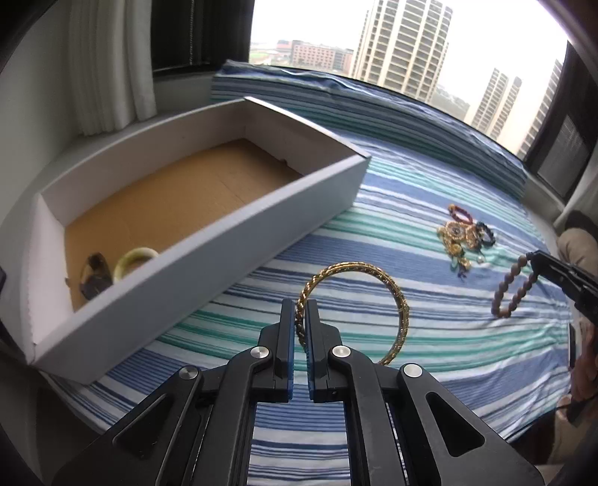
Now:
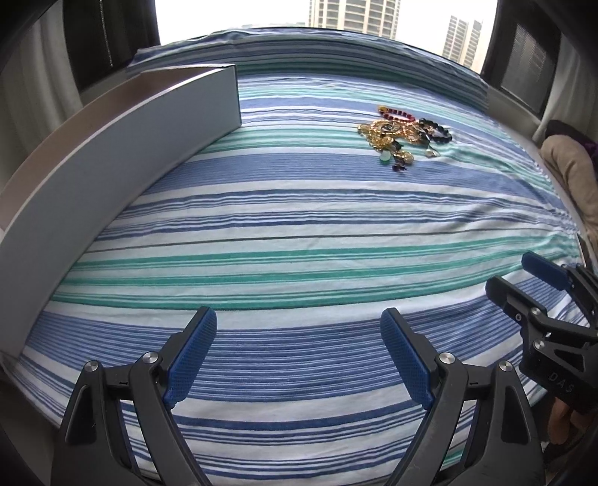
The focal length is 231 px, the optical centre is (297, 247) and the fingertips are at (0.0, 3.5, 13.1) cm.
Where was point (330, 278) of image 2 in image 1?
[420, 356]
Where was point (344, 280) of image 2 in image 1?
[428, 357]
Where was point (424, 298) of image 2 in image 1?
[464, 371]
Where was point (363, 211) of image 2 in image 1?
[440, 311]
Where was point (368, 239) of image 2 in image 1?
[441, 332]
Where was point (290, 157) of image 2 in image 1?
[397, 255]
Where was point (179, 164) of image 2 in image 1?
[306, 235]
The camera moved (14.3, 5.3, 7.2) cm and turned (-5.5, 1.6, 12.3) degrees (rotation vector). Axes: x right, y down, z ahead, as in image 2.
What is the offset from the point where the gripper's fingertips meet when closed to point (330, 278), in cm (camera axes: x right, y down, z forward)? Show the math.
Same point in image 1: (420, 356)
Lens distortion: too large to triangulate
Estimated depth ≈ 17.1 cm
Right of the camera = (x − centre x) × depth / focal length = (330 − 297) × 17.1 / 231 = 2.4 cm
Down from the camera = (y − centre y) × depth / focal length = (278 − 247) × 17.1 / 231 = 2.3 cm
From the fingertips = (right, down, depth) − fingertips = (2.4, 2.3, 17.1) − (0.0, 3.5, 13.1) = (2.4, -1.2, 4.0) cm
Would closing now pinch that exact spot? no
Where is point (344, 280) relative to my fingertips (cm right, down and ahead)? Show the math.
Same point in image 1: (428, 357)
Lens distortion: too large to triangulate
Estimated depth ≈ 17.0 cm
Right of the camera ≈ 3.6 cm
Down from the camera ≈ 2.5 cm
From the fingertips = (right, down, depth) − fingertips = (3.6, 2.5, 17.0) − (0.0, 3.5, 13.1) = (3.6, -1.0, 3.9) cm
Would closing now pinch that exact spot? no
